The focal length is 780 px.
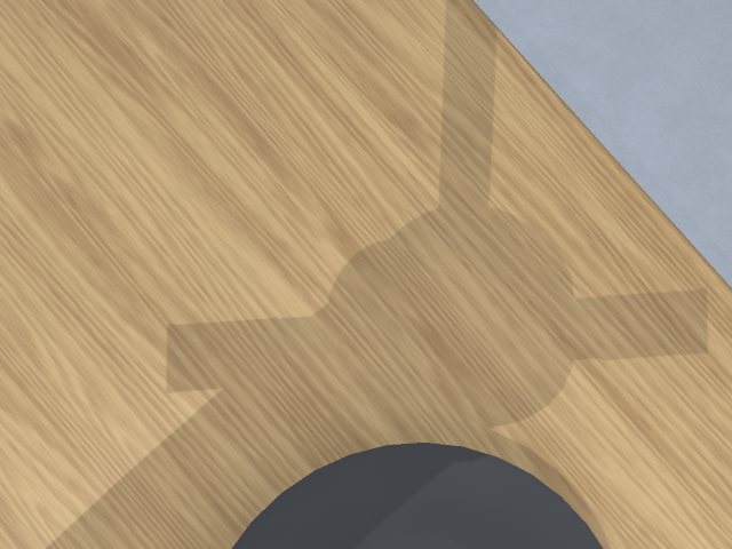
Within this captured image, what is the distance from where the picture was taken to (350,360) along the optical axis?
296mm

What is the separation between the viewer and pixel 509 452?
0.972ft

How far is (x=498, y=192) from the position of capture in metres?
0.31

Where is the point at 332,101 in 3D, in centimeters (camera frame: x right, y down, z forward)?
(-1.3, -6.9, 31.1)

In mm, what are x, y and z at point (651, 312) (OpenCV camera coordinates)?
(114, 15, 309)

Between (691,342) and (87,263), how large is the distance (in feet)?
0.77

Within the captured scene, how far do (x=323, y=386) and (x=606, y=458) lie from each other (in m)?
0.11

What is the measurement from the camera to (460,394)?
298 millimetres

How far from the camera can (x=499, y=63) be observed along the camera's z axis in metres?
0.32

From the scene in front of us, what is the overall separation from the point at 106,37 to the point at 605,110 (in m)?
1.00

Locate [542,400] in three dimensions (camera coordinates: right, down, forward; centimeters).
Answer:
(6.8, 4.9, 30.0)

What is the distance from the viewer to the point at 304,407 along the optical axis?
0.960 feet

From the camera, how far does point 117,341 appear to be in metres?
0.29

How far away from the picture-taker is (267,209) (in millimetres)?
302

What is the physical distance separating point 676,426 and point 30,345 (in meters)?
0.25

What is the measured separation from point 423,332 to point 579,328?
0.06 metres

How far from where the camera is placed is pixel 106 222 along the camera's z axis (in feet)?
0.97
